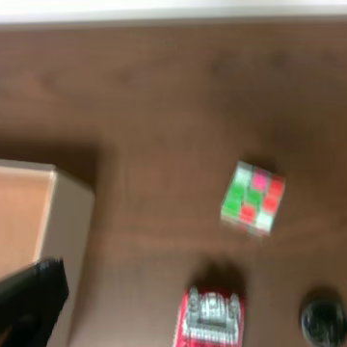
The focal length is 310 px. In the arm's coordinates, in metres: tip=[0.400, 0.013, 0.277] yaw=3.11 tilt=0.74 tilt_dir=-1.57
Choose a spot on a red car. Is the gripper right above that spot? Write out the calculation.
Red car: at (213, 318)
Where the gripper would land: (216, 276)
Error right in the image ≈ -0.003 m
Error up in the image ≈ -0.038 m
Image right, in the arm's axes = (cos(yaw), sin(yaw)) = (cos(3.11), sin(3.11)) = (-1.000, 0.032)
Image up, in the arm's axes = (-sin(yaw), cos(yaw)) = (-0.032, -1.000)
Move = error right × image right + error up × image up = -0.003 × (-1.000, 0.032) + (-0.038) × (-0.032, -1.000) = (0.004, 0.038) m
New position = tip + move = (0.400, 0.013) + (0.004, 0.038) = (0.404, 0.051) m
Length of the move = √(0.004² + 0.038²) = 0.038 m
Lined up (within 0.02 m)? 0.038 ≥ 0.02, so no
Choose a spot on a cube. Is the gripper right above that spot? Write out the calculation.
Cube: at (253, 196)
Where the gripper would land: (216, 276)
Error right in the image ≈ 0.039 m
Error up in the image ≈ 0.082 m
Image right, in the arm's axes = (cos(yaw), sin(yaw)) = (cos(3.11), sin(3.11)) = (-1.000, 0.032)
Image up, in the arm's axes = (-sin(yaw), cos(yaw)) = (-0.032, -1.000)
Move = error right × image right + error up × image up = 0.039 × (-1.000, 0.032) + 0.082 × (-0.032, -1.000) = (-0.042, -0.081) m
New position = tip + move = (0.400, 0.013) + (-0.042, -0.081) = (0.358, -0.068) m
Length of the move = √((-0.042)² + (-0.081)²) = 0.091 m
Lined up (within 0.02 m)? 0.091 ≥ 0.02, so no
